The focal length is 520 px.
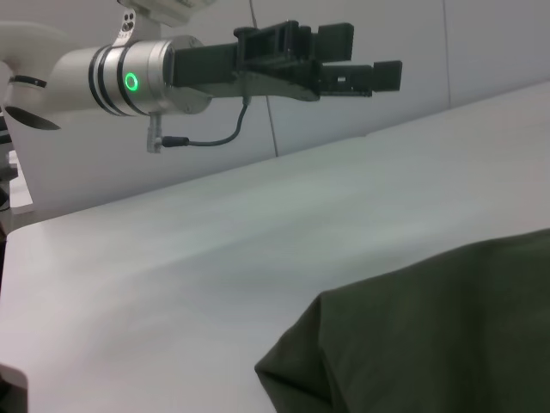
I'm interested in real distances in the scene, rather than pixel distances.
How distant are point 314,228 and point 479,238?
0.542 ft

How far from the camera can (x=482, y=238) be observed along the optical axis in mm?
438

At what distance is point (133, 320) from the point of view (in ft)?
1.390

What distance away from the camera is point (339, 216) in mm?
559

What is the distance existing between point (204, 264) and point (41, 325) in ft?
0.488

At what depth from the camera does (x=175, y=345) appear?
377 millimetres

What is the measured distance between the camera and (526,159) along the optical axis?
0.629m

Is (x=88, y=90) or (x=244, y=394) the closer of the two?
(x=244, y=394)

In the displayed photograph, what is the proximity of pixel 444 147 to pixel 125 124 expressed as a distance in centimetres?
48.7

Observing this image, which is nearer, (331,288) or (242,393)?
(242,393)

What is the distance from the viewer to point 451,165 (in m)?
0.663

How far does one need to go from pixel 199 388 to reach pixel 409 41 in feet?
2.748

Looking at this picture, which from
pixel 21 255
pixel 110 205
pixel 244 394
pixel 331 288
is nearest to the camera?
pixel 244 394

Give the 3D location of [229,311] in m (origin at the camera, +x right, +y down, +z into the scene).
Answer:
(-0.040, 0.081, 0.408)

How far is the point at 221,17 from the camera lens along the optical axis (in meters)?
0.842

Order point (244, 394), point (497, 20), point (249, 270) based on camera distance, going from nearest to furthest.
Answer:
1. point (244, 394)
2. point (249, 270)
3. point (497, 20)

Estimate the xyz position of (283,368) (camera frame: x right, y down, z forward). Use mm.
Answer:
(2, 94, 306)

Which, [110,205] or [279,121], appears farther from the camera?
[279,121]

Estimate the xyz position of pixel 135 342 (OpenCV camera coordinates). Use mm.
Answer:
(-108, 100, 392)

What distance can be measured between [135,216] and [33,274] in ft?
0.562

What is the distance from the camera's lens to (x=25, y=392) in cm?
35.9

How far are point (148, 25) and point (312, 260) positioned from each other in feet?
0.789

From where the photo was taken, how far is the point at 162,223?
0.659m
